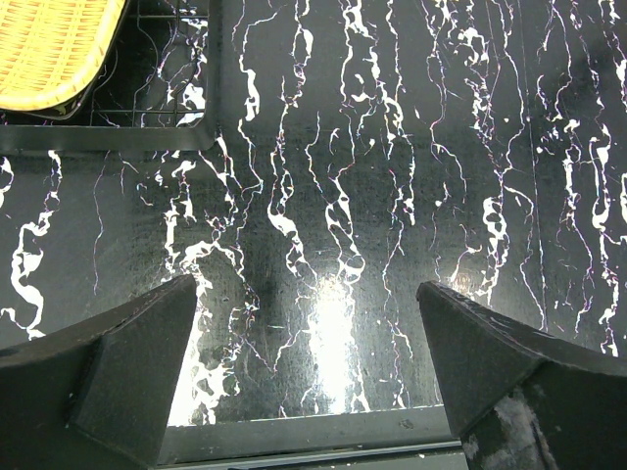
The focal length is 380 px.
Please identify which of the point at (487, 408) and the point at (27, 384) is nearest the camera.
the point at (27, 384)
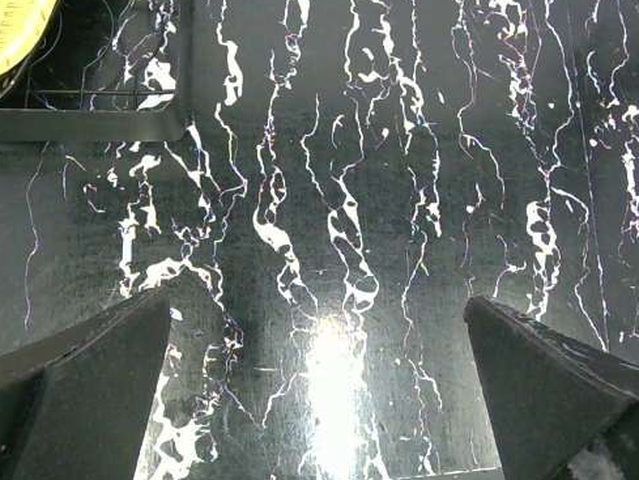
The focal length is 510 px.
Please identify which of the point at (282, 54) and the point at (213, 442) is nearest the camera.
the point at (213, 442)
